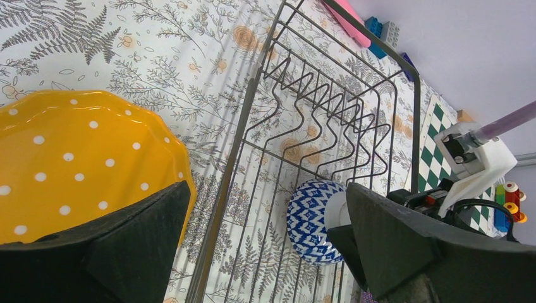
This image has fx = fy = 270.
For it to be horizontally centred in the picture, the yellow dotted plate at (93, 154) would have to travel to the right.
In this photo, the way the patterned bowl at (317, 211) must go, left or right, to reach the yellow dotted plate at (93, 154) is left.
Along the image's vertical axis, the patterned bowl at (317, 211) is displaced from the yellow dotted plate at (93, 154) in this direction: down.
